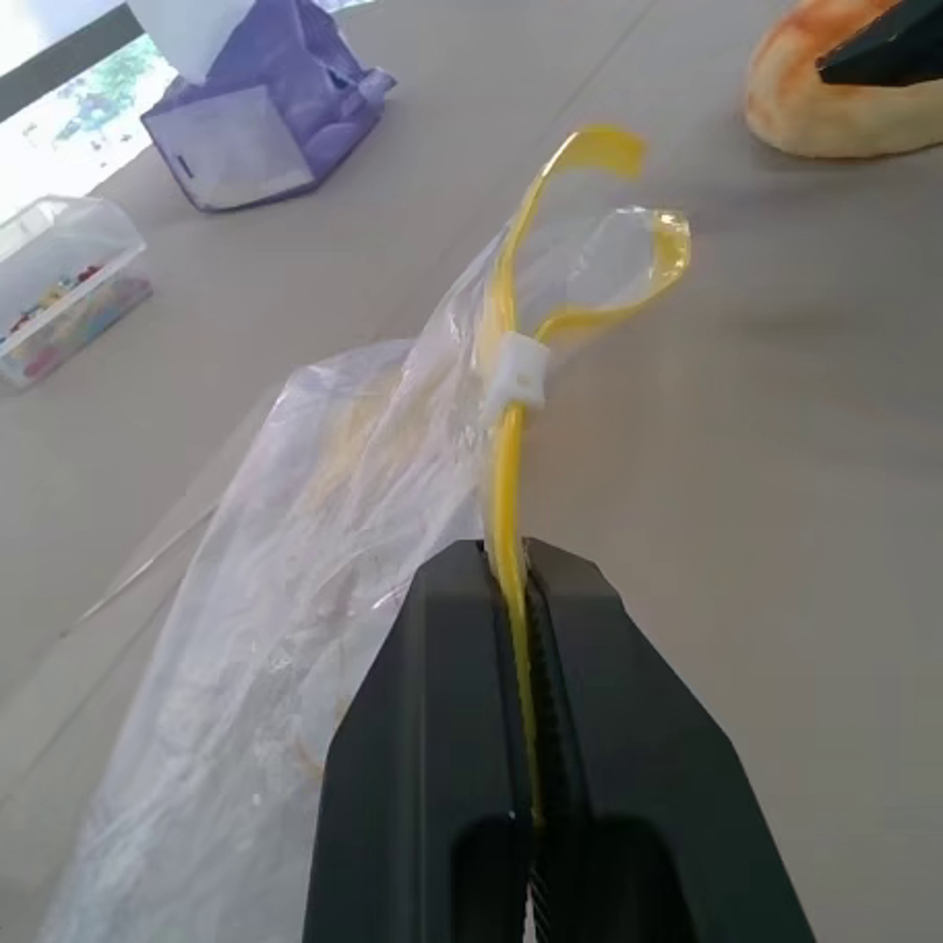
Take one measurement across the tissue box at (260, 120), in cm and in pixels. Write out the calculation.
Actual size ~ 12.8 cm
Endpoints: (186, 195), (343, 37)
Size in pixels = sqrt((343 - 186)**2 + (195 - 37)**2) = 223 px
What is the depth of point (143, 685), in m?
0.220
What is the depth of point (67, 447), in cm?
34.1
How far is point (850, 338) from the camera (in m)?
0.211
